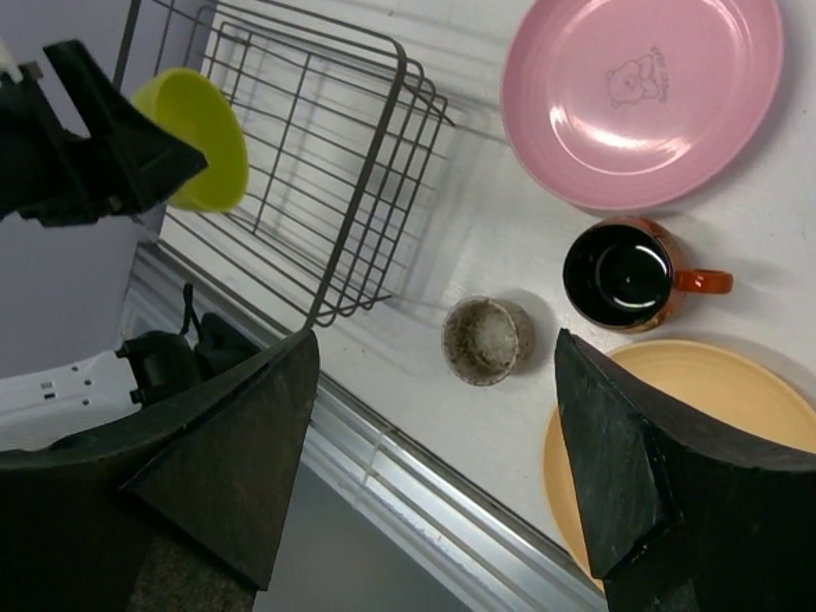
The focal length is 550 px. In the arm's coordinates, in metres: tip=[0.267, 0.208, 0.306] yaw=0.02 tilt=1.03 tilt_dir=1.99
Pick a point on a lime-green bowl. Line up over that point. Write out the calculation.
Lime-green bowl: at (182, 102)
Where the gripper would land: (654, 316)
Gap right in the image: about -0.314 m
Gap up in the image: about 0.161 m
Image right, in the arm's axes = (cos(yaw), sin(yaw)) = (cos(0.02), sin(0.02)) = (1.000, 0.020)
Image up, in the arm's axes = (-sin(yaw), cos(yaw)) = (-0.020, 1.000)
Move = gap right * image right + gap up * image up = -0.314 * (1.000, 0.020) + 0.161 * (-0.020, 1.000) = (-0.317, 0.155) m
Target = tip + move = (0.267, 0.208) + (-0.317, 0.155) = (-0.050, 0.363) m
Length of the move = sqrt((-0.317)^2 + 0.155^2) = 0.353 m
Lined up already (within 0.02 m)? 0.353 >= 0.02, so no
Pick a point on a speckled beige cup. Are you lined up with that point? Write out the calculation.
Speckled beige cup: at (487, 333)
Where the gripper would land: (654, 316)
Gap right in the image: about -0.152 m
Gap up in the image: about -0.020 m
Image right, in the arm's axes = (cos(yaw), sin(yaw)) = (cos(0.02), sin(0.02)) = (1.000, 0.020)
Image up, in the arm's axes = (-sin(yaw), cos(yaw)) = (-0.020, 1.000)
Move = gap right * image right + gap up * image up = -0.152 * (1.000, 0.020) + (-0.020) * (-0.020, 1.000) = (-0.152, -0.023) m
Target = tip + move = (0.267, 0.208) + (-0.152, -0.023) = (0.115, 0.185) m
Length of the move = sqrt((-0.152)^2 + (-0.023)^2) = 0.154 m
Lined up (within 0.02 m)? 0.154 >= 0.02, so no
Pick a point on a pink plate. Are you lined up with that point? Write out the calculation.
Pink plate: at (644, 60)
Where the gripper would land: (654, 316)
Gap right in the image: about -0.016 m
Gap up in the image: about 0.189 m
Image right, in the arm's axes = (cos(yaw), sin(yaw)) = (cos(0.02), sin(0.02)) = (1.000, 0.020)
Image up, in the arm's axes = (-sin(yaw), cos(yaw)) = (-0.020, 1.000)
Move = gap right * image right + gap up * image up = -0.016 * (1.000, 0.020) + 0.189 * (-0.020, 1.000) = (-0.020, 0.189) m
Target = tip + move = (0.267, 0.208) + (-0.020, 0.189) = (0.247, 0.397) m
Length of the move = sqrt((-0.020)^2 + 0.189^2) = 0.190 m
Lined up (within 0.02 m)? 0.190 >= 0.02, so no
